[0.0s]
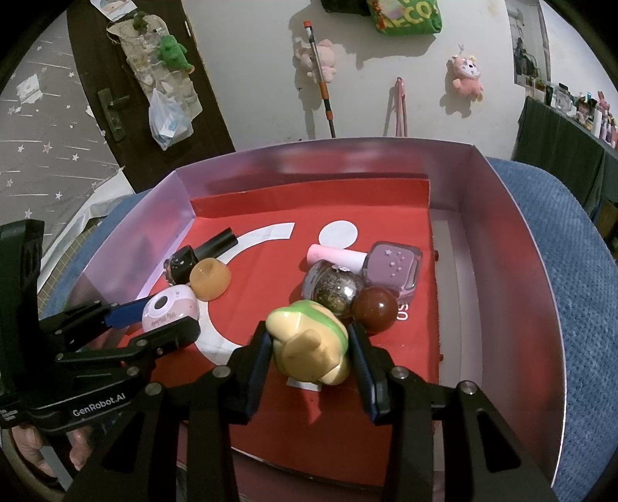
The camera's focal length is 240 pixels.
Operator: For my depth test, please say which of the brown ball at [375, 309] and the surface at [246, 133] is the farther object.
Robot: I'd go with the surface at [246, 133].
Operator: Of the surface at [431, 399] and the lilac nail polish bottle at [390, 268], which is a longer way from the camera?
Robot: The lilac nail polish bottle at [390, 268] lies farther out.
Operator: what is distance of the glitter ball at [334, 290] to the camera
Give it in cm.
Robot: About 13.2 cm.
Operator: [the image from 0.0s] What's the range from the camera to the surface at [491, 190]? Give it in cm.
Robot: Close to 11.0 cm.
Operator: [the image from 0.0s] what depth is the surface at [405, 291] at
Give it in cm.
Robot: It's 12.9 cm away.
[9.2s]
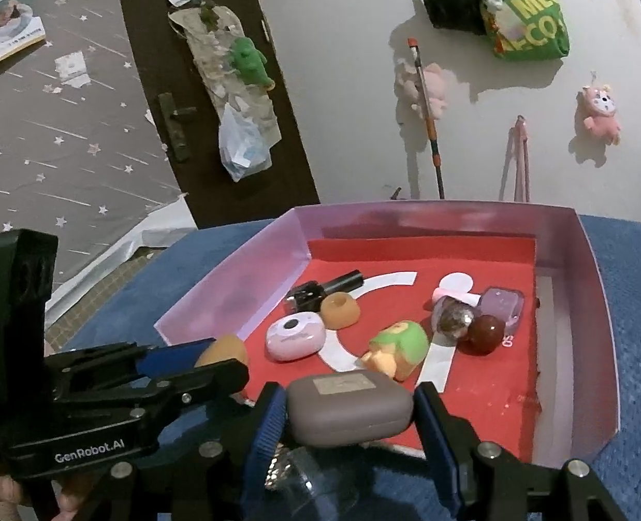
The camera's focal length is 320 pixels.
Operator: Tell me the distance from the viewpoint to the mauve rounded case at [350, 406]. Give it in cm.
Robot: Depth: 10.0 cm.
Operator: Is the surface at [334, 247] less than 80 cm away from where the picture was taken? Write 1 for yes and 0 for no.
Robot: 1
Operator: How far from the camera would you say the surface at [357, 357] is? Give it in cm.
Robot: Close to 24.1 cm.
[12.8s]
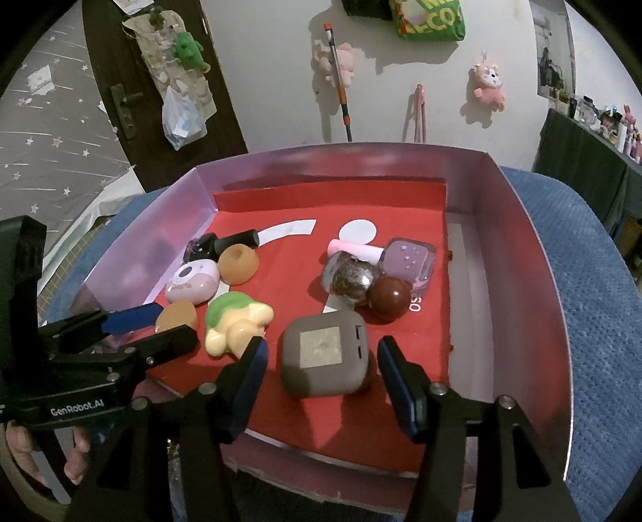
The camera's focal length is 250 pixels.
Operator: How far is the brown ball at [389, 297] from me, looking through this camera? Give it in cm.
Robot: Roughly 13.6 cm from the viewpoint.
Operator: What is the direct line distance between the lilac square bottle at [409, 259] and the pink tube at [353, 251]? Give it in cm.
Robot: Straight line: 4.0 cm.
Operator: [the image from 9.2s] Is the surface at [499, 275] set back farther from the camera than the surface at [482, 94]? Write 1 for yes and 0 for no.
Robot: 0
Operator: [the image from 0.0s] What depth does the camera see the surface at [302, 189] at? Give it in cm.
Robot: It's about 20.7 cm away.
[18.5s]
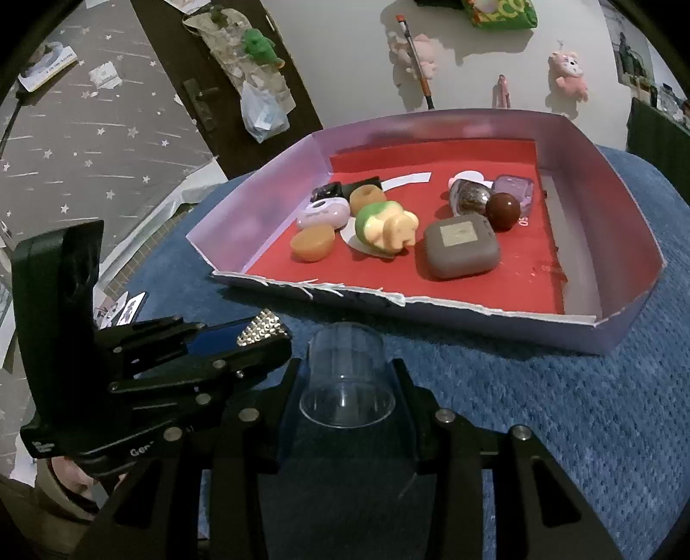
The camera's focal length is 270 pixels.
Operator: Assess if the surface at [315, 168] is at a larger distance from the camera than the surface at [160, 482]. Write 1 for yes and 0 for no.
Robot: 1
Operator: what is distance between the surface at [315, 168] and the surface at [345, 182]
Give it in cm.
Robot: approx 5.3 cm
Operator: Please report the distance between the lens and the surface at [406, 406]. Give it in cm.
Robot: It's 8.5 cm away.
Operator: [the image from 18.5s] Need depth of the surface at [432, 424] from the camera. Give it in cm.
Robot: Close to 7.5 cm.
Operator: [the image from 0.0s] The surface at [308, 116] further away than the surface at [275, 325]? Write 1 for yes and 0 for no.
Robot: 1
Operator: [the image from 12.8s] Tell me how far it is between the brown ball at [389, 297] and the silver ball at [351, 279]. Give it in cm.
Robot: About 2.6 cm.
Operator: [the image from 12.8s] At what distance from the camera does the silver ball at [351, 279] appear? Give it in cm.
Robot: It's about 14.9 cm away.
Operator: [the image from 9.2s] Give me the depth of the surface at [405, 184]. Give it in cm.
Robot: It's about 148.7 cm away.
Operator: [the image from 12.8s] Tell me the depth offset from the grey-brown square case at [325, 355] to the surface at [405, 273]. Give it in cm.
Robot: 2.5 cm behind.
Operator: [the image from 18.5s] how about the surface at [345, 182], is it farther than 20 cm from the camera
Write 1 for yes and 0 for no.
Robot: 1
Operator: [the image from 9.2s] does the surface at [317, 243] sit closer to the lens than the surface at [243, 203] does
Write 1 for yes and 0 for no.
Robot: 1
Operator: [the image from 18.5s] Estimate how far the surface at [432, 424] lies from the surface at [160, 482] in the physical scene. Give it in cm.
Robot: Around 8.3 cm.
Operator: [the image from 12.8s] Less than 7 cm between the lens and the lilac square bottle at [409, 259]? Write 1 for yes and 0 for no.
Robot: 0
